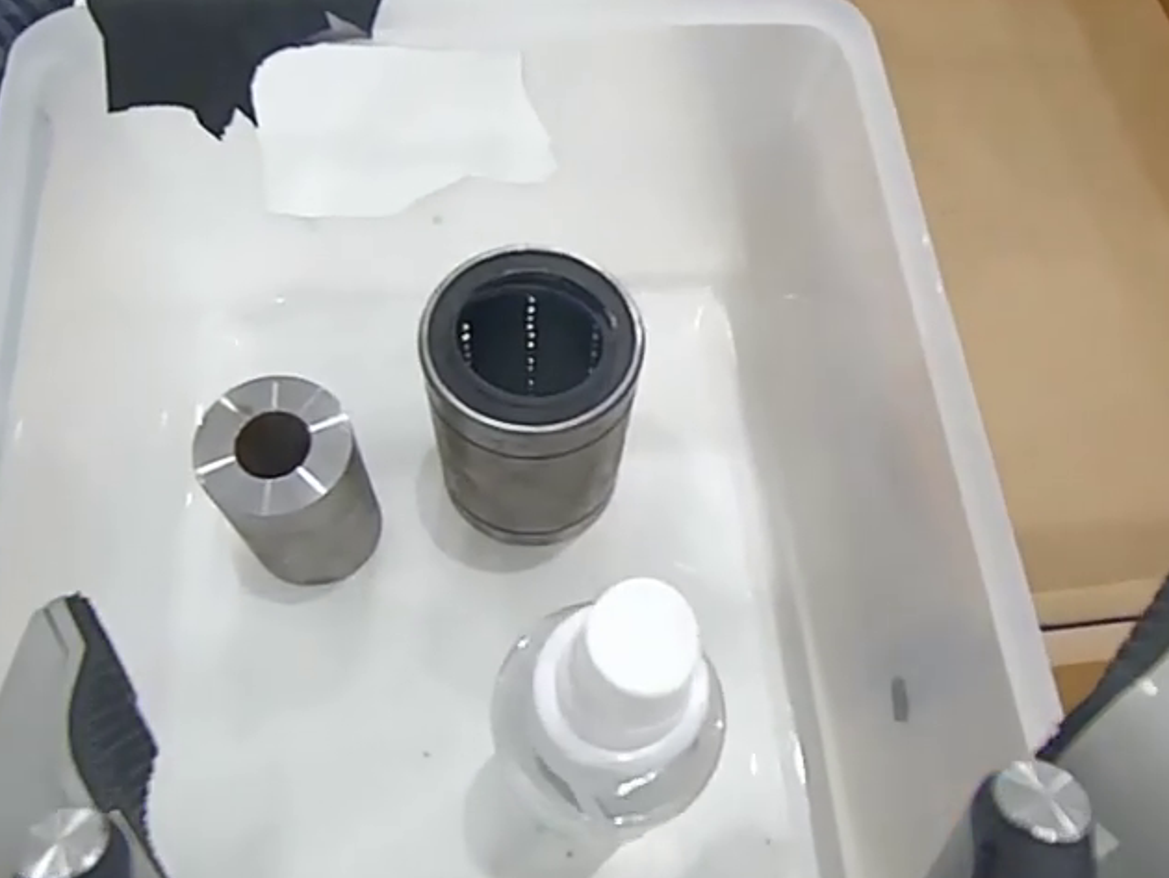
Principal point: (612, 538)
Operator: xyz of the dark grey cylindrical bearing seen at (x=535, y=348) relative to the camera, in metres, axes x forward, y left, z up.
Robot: 0.223, 0.013, 0.049
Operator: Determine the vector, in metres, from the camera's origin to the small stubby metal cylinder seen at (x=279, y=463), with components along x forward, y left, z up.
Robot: 0.221, 0.076, 0.020
